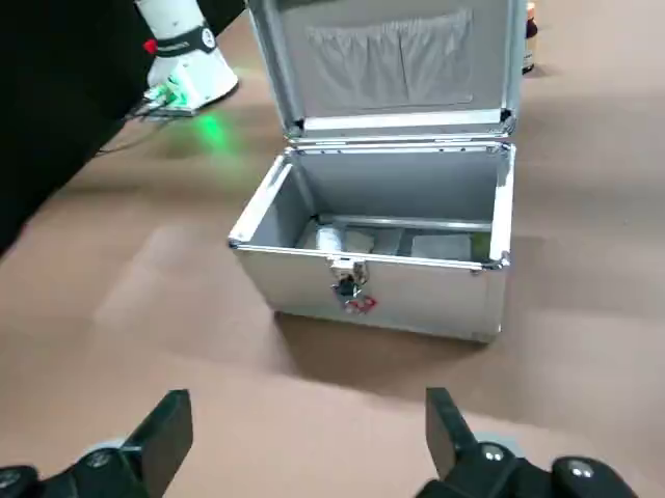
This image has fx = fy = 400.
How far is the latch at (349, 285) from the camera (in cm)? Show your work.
True size ≈ 3.2 cm
Edges: (333, 290), (367, 280)
Size in the image = √((367 - 333)² + (290 - 280)²) = 35 px
Distance = focal length · true size / size in the image = 400 · 3.2 / 35 = 36.6 cm
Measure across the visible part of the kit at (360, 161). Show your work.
True size ≈ 25.6 cm
Edges: (277, 157), (513, 171)
Size in the image = √((513 - 277)² + (171 - 157)²) = 236 px
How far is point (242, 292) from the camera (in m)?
0.506
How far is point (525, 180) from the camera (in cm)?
51.3
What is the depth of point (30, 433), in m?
0.445
